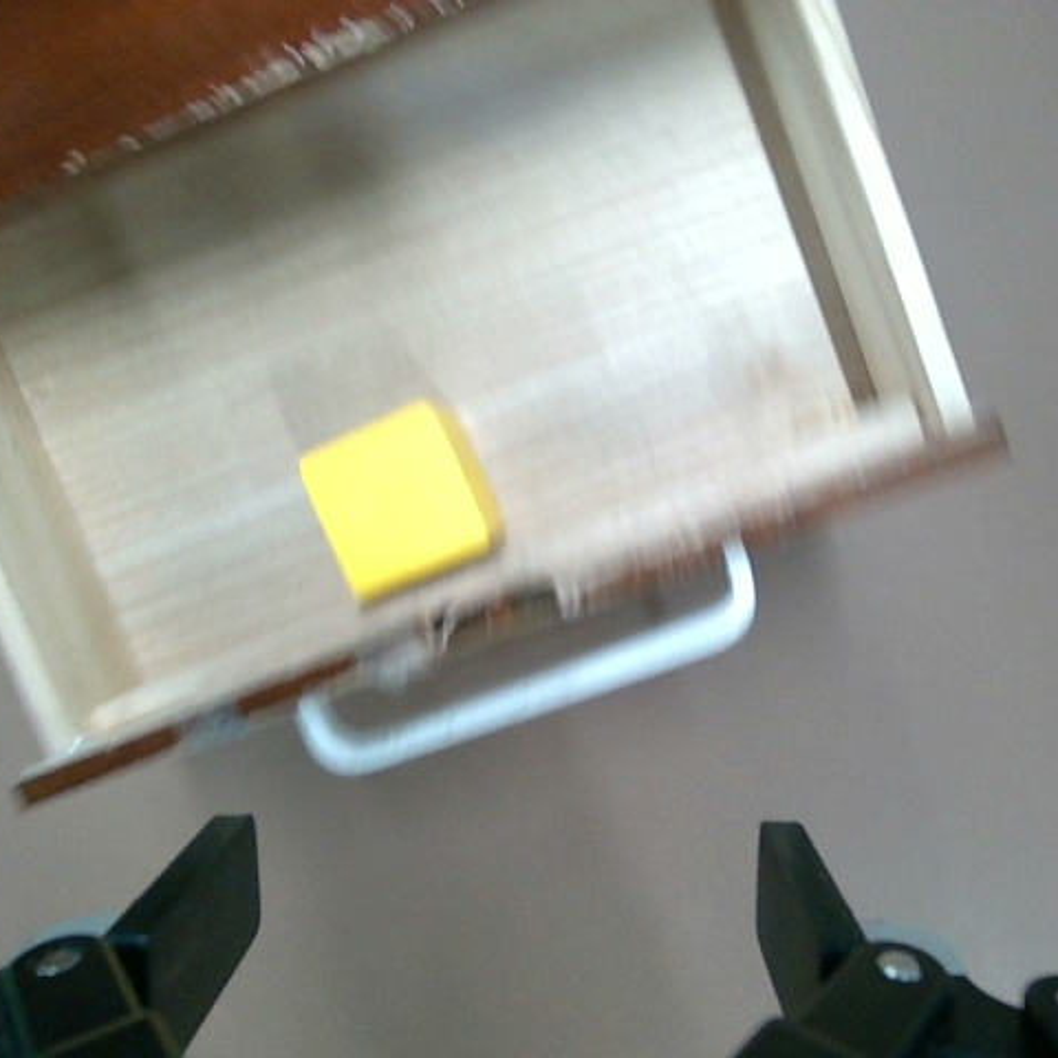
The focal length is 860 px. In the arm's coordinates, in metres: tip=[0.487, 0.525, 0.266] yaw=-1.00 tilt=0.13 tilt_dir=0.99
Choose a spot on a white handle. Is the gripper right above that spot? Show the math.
White handle: pixel (349, 750)
Going straight down, the gripper lands at: (558, 703)
Offset right in the image: about -0.072 m
Offset up in the image: about -0.013 m
Image right, in the arm's axes = (cos(yaw), sin(yaw)) = (cos(-1.00), sin(-1.00)) = (0.540, -0.841)
Image up, in the arm's axes = (-sin(yaw), cos(yaw)) = (0.841, 0.540)
Move = offset right * image right + offset up * image up = -0.072 * (0.540, -0.841) + (-0.013) * (0.841, 0.540) = (-0.050, 0.054) m
Target = tip + move = (0.487, 0.525) + (-0.050, 0.054) = (0.437, 0.579) m
Distance to move = sqrt((-0.050)^2 + 0.054^2) = 0.074 m
Lined up (within 0.02 m)? 0.074 >= 0.02, so no
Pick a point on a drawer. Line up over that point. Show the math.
Drawer: pixel (598, 225)
Going straight down, the gripper lands at: (558, 703)
Offset right in the image: about 0.016 m
Offset up in the image: about 0.171 m
Image right, in the arm's axes = (cos(yaw), sin(yaw)) = (cos(-1.00), sin(-1.00)) = (0.540, -0.841)
Image up, in the arm's axes = (-sin(yaw), cos(yaw)) = (0.841, 0.540)
Move = offset right * image right + offset up * image up = 0.016 * (0.540, -0.841) + 0.171 * (0.841, 0.540) = (0.152, 0.079) m
Target = tip + move = (0.487, 0.525) + (0.152, 0.079) = (0.639, 0.604) m
Distance to move = sqrt(0.152^2 + 0.079^2) = 0.171 m
Lined up before the move (within 0.02 m)? 0.171 >= 0.02, so no
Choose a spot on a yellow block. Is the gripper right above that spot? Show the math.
Yellow block: pixel (402, 497)
Going straight down, the gripper lands at: (558, 703)
Offset right in the image: about -0.047 m
Offset up in the image: about 0.072 m
Image right, in the arm's axes = (cos(yaw), sin(yaw)) = (cos(-1.00), sin(-1.00)) = (0.540, -0.841)
Image up, in the arm's axes = (-sin(yaw), cos(yaw)) = (0.841, 0.540)
Move = offset right * image right + offset up * image up = -0.047 * (0.540, -0.841) + 0.072 * (0.841, 0.540) = (0.035, 0.078) m
Target = tip + move = (0.487, 0.525) + (0.035, 0.078) = (0.522, 0.603) m
Distance to move = sqrt(0.035^2 + 0.078^2) = 0.085 m
Lined up (within 0.02 m)? 0.085 >= 0.02, so no
